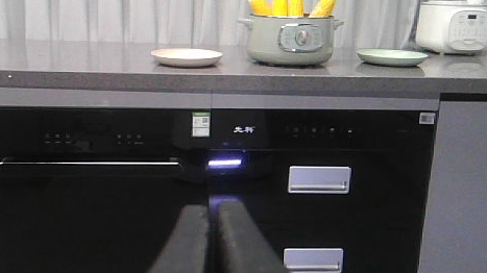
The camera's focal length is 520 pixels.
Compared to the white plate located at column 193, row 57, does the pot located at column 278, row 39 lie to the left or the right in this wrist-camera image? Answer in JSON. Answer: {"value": "right"}
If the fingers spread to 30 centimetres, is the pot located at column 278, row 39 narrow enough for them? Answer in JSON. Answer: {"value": true}
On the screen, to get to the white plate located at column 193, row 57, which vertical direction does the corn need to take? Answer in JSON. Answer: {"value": "down"}
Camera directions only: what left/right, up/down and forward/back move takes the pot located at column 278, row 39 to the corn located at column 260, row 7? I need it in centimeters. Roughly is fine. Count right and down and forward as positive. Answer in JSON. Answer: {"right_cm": -4, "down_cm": -10, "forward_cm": 8}
